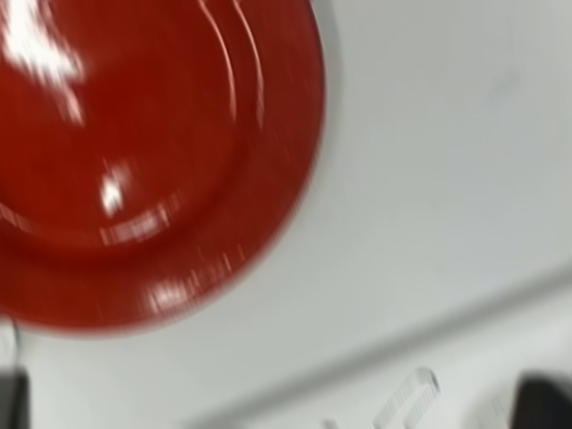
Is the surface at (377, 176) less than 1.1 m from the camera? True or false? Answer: true
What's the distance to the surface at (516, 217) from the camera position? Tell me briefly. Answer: 0.549 m, roughly.
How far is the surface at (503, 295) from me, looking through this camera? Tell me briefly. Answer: Looks like 0.554 m.
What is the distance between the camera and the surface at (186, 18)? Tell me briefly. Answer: The depth is 0.490 m.
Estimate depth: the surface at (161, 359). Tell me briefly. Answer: I'd say 0.525 m.
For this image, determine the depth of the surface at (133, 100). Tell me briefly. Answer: Around 0.492 m.
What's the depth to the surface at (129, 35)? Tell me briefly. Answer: It's about 0.487 m away.
